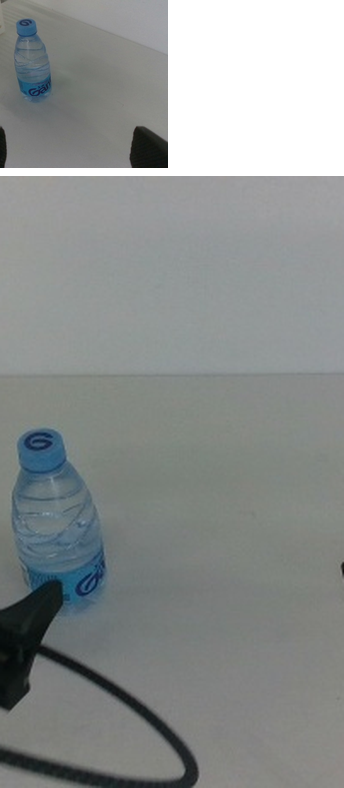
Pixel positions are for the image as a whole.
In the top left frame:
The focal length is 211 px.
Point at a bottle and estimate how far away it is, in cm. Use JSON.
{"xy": [32, 66], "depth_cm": 35.8}
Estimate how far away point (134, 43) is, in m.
0.559
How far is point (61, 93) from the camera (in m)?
0.444
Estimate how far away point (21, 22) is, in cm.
32.8
